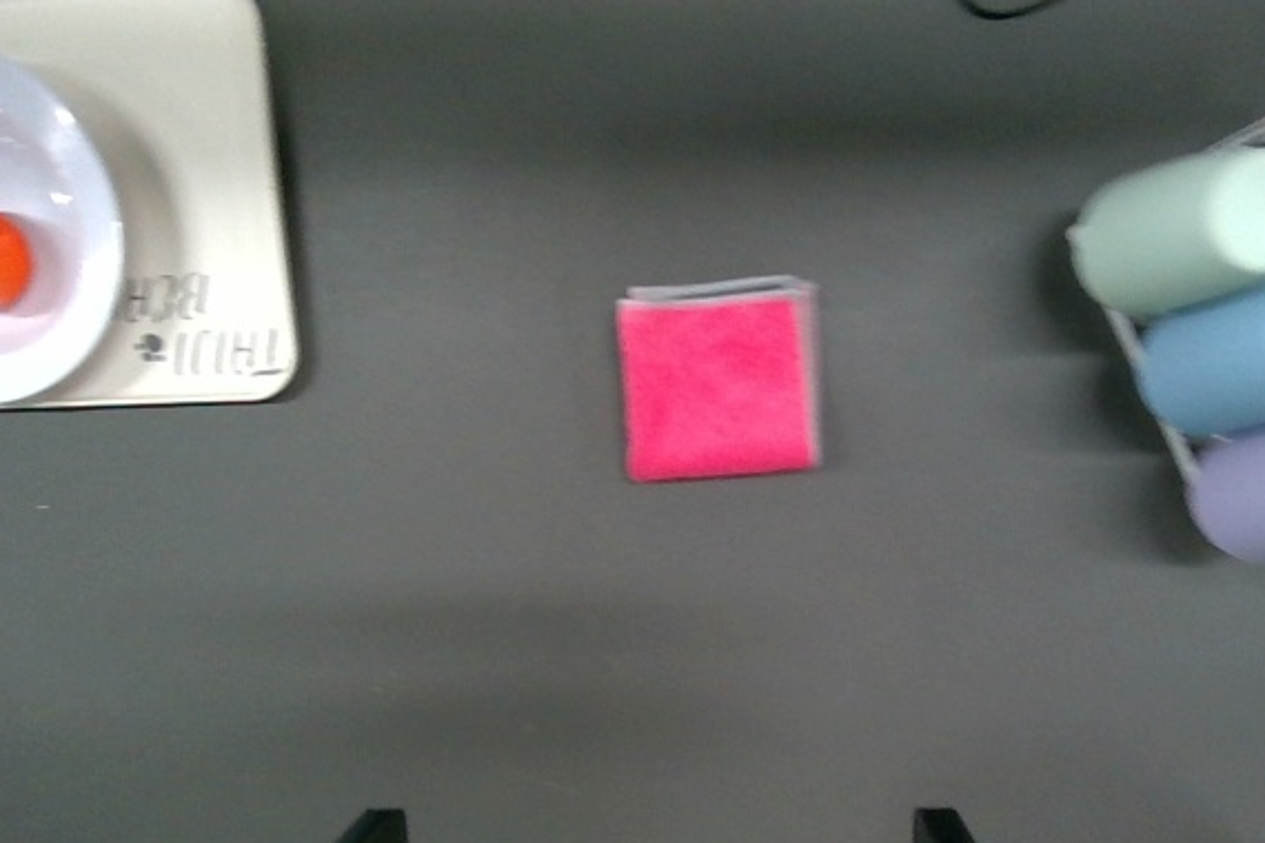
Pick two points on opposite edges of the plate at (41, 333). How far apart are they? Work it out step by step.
Real size: about 18.8 cm
Edge pixels: (54, 94), (54, 384)
Size in the image = 384 - 94 = 290 px
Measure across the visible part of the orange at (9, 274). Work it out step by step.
Real size: about 5.8 cm
Edge pixels: (9, 218), (9, 307)
Size in the image = 307 - 218 = 89 px
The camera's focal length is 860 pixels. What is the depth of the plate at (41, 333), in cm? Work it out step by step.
Distance from the camera = focal length * real size / size in the image = 860 * 18.8 / 290 = 55.8 cm
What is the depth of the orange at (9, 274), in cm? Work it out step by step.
Distance from the camera = focal length * real size / size in the image = 860 * 5.8 / 89 = 56.0 cm
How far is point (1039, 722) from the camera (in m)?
0.585
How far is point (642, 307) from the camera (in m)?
0.540
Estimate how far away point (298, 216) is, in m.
0.563
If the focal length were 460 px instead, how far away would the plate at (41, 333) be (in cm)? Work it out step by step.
Distance from the camera = focal length * real size / size in the image = 460 * 18.8 / 290 = 29.8 cm
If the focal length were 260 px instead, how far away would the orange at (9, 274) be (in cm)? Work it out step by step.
Distance from the camera = focal length * real size / size in the image = 260 * 5.8 / 89 = 16.9 cm
